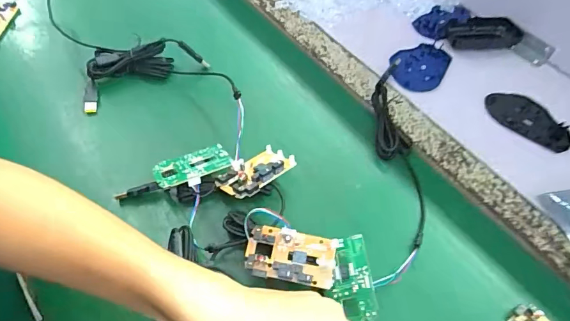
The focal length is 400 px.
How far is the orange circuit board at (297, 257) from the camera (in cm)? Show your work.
Endpoints: (246, 248), (335, 265)
Real size ≈ 8.1 cm
Size in the image = sqrt((335 - 246)^2 + (265 - 248)^2) = 91 px
Distance from the camera = focal length * real size / size in the image = 400 * 8.1 / 91 = 35.6 cm
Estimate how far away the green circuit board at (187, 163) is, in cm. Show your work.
Endpoints: (154, 179), (229, 154)
Real size ≈ 8.2 cm
Size in the image = sqrt((229 - 154)^2 + (179 - 154)^2) = 79 px
Distance from the camera = focal length * real size / size in the image = 400 * 8.2 / 79 = 41.5 cm
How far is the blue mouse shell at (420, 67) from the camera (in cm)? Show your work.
Endpoints: (389, 60), (451, 60)
Real size ≈ 8.6 cm
Size in the image = 451 - 389 = 62 px
Distance from the camera = focal length * real size / size in the image = 400 * 8.6 / 62 = 55.5 cm
